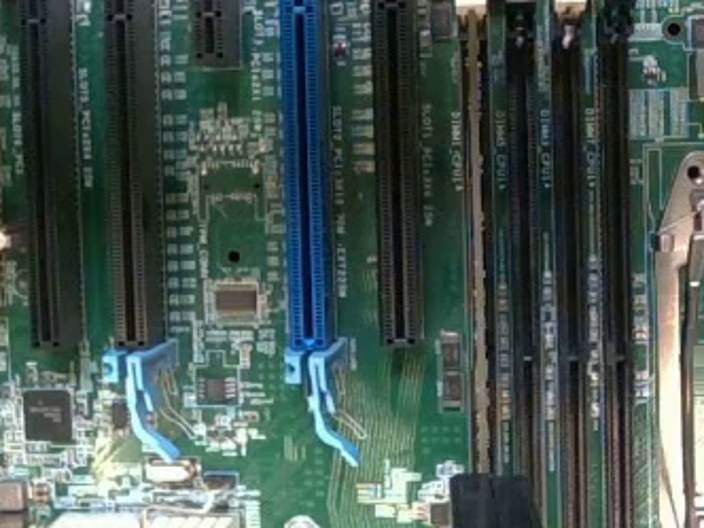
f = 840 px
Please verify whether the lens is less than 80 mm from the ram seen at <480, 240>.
No
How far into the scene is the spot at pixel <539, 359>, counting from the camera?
About 190 mm
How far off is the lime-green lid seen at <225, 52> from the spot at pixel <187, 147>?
Lime-green lid not visible
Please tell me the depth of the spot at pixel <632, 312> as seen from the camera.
About 185 mm
